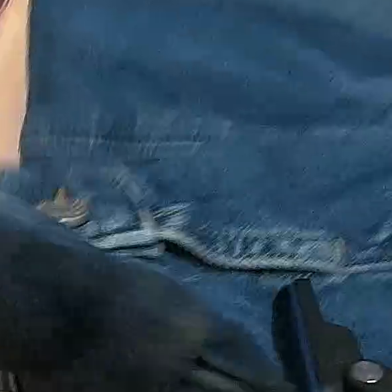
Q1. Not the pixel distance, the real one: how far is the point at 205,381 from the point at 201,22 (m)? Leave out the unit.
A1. 0.144

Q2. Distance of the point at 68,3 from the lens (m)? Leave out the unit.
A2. 0.155

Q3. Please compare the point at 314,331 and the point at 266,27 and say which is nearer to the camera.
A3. point at 314,331

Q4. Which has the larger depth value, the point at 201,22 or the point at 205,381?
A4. point at 201,22

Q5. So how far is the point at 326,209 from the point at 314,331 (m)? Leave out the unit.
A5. 0.067

